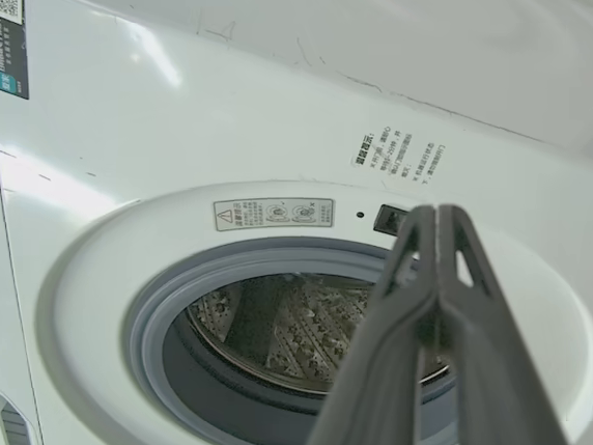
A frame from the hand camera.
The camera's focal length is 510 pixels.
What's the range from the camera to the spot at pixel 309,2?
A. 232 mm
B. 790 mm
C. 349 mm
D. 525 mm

C.

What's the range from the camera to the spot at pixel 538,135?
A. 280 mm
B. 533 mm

A.

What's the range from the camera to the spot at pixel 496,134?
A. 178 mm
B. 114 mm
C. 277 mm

C.

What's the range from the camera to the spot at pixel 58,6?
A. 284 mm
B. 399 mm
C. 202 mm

A.

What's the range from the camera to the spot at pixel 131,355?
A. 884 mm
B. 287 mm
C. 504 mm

C.

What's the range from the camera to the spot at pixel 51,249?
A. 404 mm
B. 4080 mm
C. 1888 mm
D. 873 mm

A.

